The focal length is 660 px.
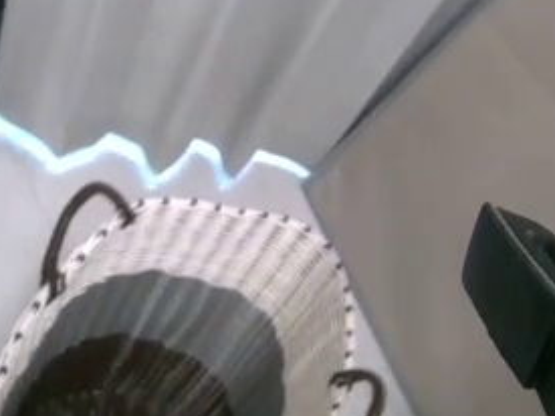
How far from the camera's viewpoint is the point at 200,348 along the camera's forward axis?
0.988 meters

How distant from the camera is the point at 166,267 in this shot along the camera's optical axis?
0.870 meters

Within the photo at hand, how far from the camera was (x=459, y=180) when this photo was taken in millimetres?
1284

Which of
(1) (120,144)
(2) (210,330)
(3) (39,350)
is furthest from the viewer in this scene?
(1) (120,144)

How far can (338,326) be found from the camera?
30.75 inches

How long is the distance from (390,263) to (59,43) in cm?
78.1

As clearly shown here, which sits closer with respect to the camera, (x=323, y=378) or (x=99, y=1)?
(x=323, y=378)

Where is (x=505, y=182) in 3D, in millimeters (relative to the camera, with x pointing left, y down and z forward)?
(-390, -42, 1212)

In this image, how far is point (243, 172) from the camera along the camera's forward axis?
4.993ft

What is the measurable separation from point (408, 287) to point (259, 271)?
0.545 meters

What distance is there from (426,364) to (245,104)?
24.60 inches

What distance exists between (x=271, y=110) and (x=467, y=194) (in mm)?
417

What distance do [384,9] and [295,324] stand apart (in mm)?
645

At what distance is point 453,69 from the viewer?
51.45 inches

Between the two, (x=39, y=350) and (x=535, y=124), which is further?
(x=535, y=124)

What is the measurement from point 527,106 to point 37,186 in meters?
0.881

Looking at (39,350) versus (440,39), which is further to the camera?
(440,39)

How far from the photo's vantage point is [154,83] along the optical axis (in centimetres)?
121.8

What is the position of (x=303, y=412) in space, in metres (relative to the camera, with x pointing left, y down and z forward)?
(-0.028, 0.232, 0.743)

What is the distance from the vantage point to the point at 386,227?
1.410 meters

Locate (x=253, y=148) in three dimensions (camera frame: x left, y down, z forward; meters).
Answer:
(0.058, -0.131, 1.468)

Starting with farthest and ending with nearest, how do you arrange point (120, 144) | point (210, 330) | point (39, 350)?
1. point (120, 144)
2. point (210, 330)
3. point (39, 350)

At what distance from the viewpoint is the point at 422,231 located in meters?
1.337
